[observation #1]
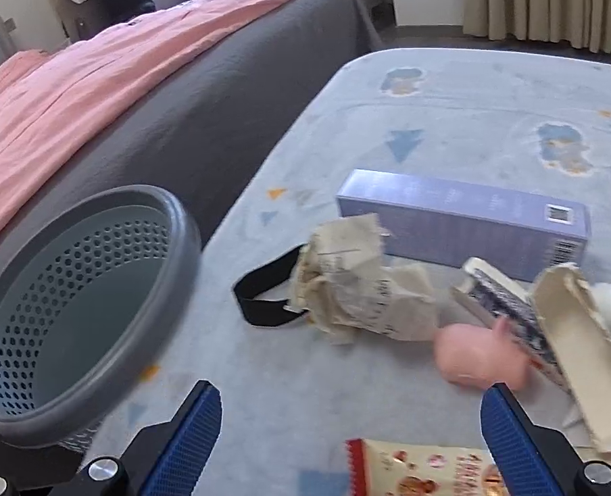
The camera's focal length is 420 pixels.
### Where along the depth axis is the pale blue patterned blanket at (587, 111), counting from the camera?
33.9 cm.

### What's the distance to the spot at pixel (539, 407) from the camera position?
16.9 cm.

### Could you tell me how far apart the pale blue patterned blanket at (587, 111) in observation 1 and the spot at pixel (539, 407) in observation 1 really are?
33.1 cm.

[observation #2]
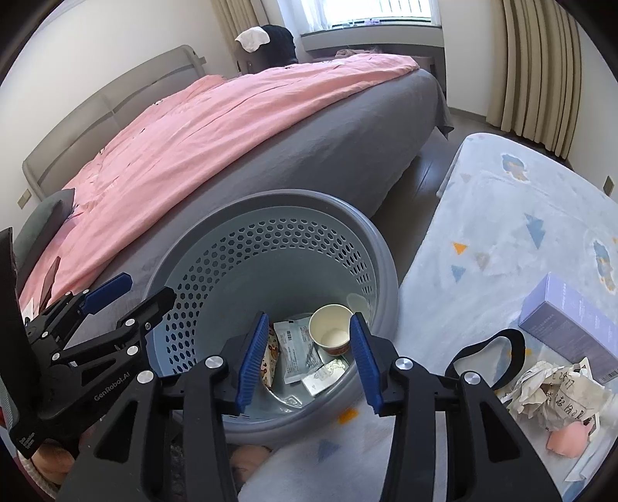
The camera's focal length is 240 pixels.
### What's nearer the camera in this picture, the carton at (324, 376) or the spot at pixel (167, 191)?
The spot at pixel (167, 191).

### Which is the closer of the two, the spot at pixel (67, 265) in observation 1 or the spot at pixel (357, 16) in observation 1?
The spot at pixel (67, 265) in observation 1.

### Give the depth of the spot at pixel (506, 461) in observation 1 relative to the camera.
8.4 cm.

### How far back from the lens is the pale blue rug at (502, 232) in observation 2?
18.9 cm.

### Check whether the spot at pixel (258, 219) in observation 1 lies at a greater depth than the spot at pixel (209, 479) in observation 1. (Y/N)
Y.

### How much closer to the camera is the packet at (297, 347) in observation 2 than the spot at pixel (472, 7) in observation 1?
114.3 cm.

